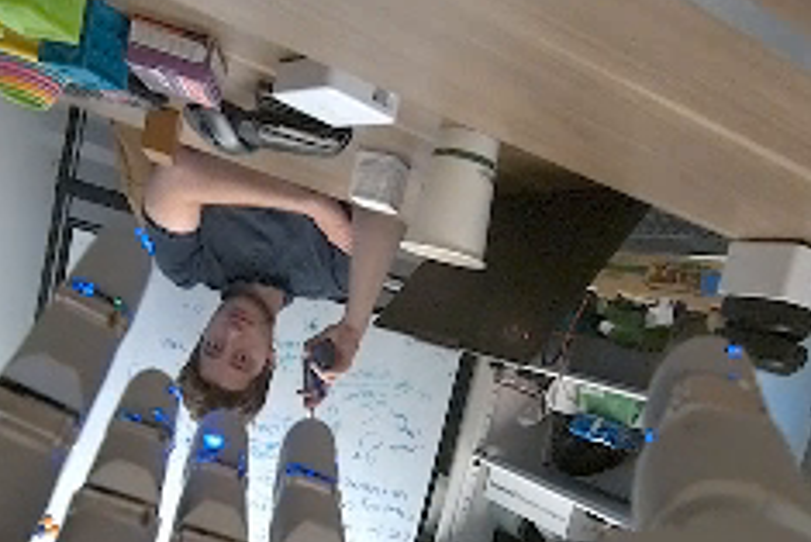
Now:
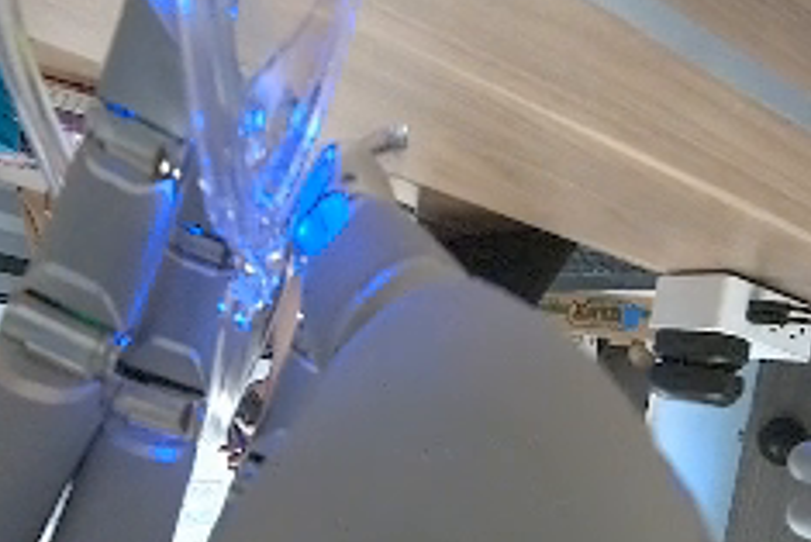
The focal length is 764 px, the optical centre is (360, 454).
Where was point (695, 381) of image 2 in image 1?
[755, 348]
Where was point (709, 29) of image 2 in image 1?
[775, 14]
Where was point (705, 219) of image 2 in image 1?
[779, 190]
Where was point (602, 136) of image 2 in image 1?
[675, 105]
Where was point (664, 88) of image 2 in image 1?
[734, 64]
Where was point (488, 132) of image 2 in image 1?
[566, 96]
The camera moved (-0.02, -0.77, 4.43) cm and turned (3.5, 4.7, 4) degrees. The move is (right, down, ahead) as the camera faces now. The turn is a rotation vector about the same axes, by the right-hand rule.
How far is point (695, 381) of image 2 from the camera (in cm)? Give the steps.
Same point in image 1: (755, 348)
Lens distortion: small, but non-square pixels can throw off triangulation
Depth ~ 65.4 cm
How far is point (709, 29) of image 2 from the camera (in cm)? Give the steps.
Same point in image 1: (775, 14)
Lens distortion: small, but non-square pixels can throw off triangulation
Depth ~ 28.5 cm
